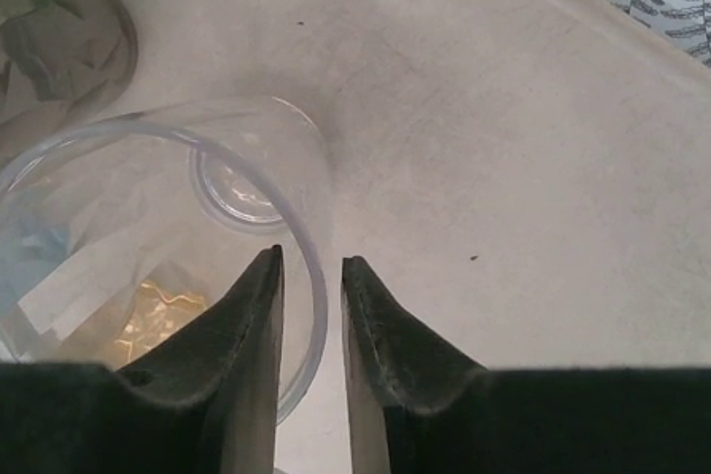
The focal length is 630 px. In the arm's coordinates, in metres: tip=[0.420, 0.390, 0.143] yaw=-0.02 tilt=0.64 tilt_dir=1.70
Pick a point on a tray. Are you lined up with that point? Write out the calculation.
Tray: at (562, 191)
Spot straight below the gripper: (349, 164)
Error right in the picture ≈ 0.089 m
Error up in the picture ≈ -0.010 m
Picture right, in the arm's axes = (cos(yaw), sin(yaw)) = (cos(-0.02), sin(-0.02)) = (1.000, -0.020)
Picture up, in the arm's axes = (-sin(yaw), cos(yaw)) = (0.020, 1.000)
Move = error right × picture right + error up × picture up = 0.089 × (1.000, -0.020) + (-0.010) × (0.020, 1.000) = (0.089, -0.012) m
Target = tip + move = (0.420, 0.390) + (0.089, -0.012) = (0.509, 0.378) m
Length of the move = √(0.089² + (-0.012)²) = 0.090 m
Lined up (within 0.02 m)? 0.090 ≥ 0.02, so no
